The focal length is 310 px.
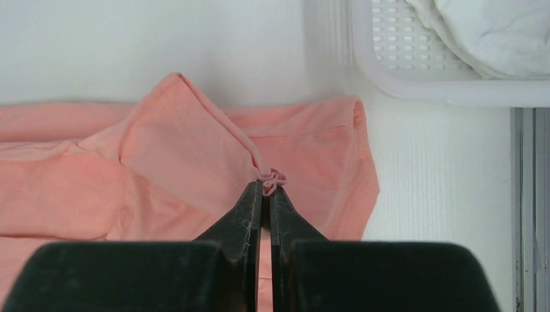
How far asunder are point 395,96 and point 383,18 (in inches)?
5.66

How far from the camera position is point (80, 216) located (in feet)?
1.006

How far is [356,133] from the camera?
30.0cm

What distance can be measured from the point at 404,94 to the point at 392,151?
115 millimetres

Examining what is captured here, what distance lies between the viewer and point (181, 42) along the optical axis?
309 mm

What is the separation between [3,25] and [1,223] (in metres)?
0.202

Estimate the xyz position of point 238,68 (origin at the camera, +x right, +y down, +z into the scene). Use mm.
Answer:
(-37, -89, 309)

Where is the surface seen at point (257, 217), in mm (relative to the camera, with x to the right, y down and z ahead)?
(-6, 20, 100)

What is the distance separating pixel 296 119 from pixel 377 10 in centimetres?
13.8

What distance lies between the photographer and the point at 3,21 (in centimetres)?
30.8

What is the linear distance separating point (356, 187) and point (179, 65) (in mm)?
215

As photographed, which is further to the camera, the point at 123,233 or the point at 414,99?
the point at 123,233

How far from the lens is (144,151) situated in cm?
22.3

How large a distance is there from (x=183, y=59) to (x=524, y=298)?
42.8 centimetres

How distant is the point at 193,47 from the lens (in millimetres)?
309

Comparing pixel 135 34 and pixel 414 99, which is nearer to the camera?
pixel 414 99

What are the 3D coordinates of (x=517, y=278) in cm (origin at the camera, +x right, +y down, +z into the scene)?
(25.0, 12.6, 31.3)

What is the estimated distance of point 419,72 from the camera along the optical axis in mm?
307

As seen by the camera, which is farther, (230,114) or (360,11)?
(230,114)

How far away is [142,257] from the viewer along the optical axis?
3.3 cm

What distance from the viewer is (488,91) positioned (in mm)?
208
